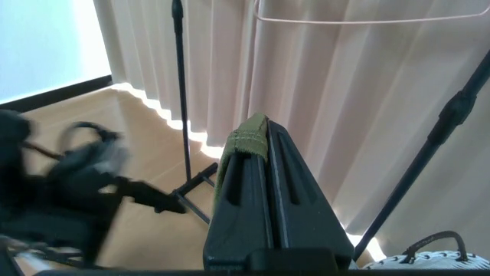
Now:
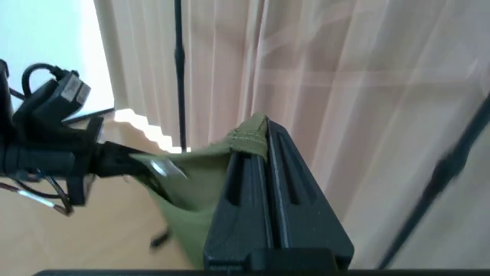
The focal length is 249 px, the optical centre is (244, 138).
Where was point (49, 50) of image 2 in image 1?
[40, 19]
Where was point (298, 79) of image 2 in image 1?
[301, 38]
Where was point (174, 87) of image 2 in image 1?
[172, 54]
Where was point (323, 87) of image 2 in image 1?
[326, 46]
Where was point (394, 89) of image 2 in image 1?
[400, 43]
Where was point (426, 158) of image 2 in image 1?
[429, 115]
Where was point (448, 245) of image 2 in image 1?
[447, 203]
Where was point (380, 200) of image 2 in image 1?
[382, 161]
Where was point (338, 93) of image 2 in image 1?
[342, 51]
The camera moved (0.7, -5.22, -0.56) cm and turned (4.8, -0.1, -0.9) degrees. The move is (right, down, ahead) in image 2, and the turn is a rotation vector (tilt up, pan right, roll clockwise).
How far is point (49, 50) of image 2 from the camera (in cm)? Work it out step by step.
Same point in image 1: (40, 19)
Lens distortion: small
Without the rotation = (40, 19) rotated by (-4.8, 0.1, 0.9) degrees = (50, 41)
Disparity in y = 41 − 50 = -9 px, too small to triangulate
Depth by eye ≈ 148.4 cm
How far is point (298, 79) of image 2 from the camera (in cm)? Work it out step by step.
Same point in image 1: (301, 38)
Lens distortion: small
Without the rotation = (301, 38) rotated by (-4.8, 0.1, 0.9) degrees = (301, 62)
Disparity in y = 62 − 79 = -17 px
Pixels from centre = 62 − 138 = -76 px
Depth = (focal length × move down − pixels from centre × move ahead) / disparity = (249 × (-5.22) − (-76) × (-0.56)) / (-17) = (-1299.78 − 42.56) / (-17) = -1342.34 / (-17) = 79.0 cm
